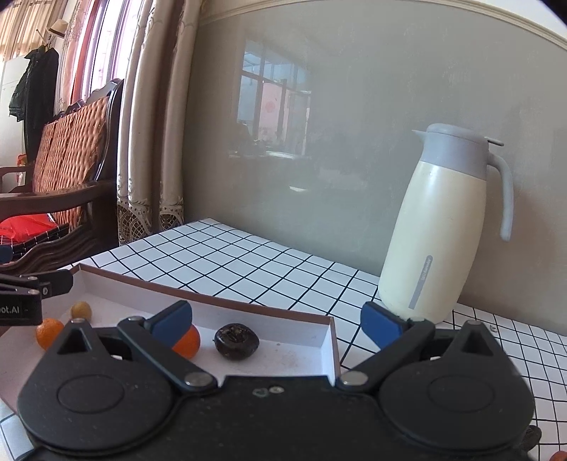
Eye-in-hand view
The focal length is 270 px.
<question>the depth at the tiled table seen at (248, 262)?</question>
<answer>18.1 inches</answer>
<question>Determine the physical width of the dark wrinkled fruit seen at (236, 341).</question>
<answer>1.6 inches</answer>
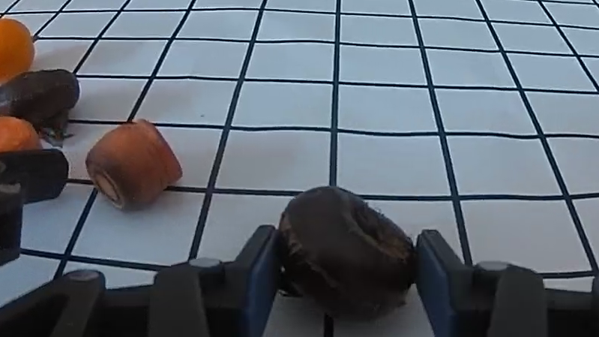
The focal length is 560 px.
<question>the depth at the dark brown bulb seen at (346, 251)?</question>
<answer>5.1 inches</answer>
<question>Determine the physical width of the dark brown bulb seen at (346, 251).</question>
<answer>1.4 inches</answer>
